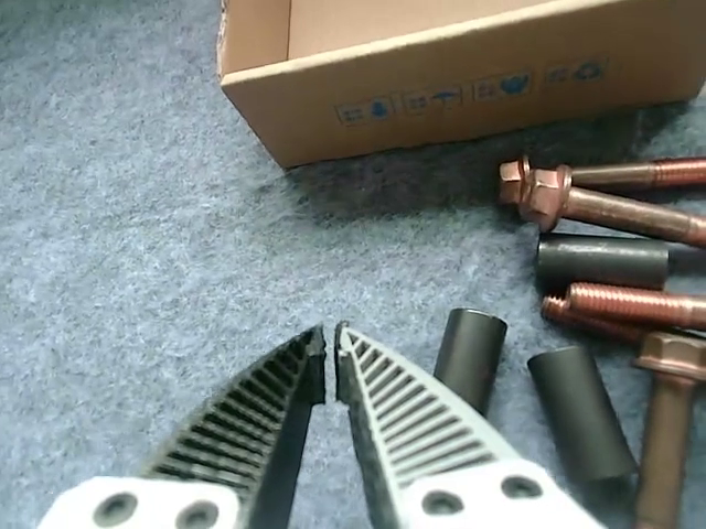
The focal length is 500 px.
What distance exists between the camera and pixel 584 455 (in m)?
0.127

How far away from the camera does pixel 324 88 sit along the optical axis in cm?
15.7

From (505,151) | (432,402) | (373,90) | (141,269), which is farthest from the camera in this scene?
(141,269)

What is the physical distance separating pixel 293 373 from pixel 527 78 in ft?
0.375

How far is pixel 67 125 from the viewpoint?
0.249 metres

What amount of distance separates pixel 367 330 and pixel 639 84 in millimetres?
118

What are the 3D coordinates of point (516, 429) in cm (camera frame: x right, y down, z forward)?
(4.8, 4.8, 14.6)

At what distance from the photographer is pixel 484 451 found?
0.280 feet

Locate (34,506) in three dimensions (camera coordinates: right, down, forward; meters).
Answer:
(-0.115, 0.088, 0.180)

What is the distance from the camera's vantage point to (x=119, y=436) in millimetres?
181

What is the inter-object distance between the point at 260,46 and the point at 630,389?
172 mm

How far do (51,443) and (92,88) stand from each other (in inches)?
6.74

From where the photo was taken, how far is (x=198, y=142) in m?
0.221

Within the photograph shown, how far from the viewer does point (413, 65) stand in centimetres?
14.9

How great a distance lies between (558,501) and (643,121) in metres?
0.145

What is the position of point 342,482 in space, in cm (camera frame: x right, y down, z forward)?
(-0.3, 6.7, 15.4)

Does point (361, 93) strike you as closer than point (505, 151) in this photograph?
Yes

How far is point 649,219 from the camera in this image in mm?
142

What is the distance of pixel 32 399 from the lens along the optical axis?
0.197 metres

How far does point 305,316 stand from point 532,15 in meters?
0.116

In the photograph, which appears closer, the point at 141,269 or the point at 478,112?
the point at 478,112

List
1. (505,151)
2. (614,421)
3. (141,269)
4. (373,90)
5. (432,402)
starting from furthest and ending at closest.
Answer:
(141,269)
(505,151)
(373,90)
(614,421)
(432,402)
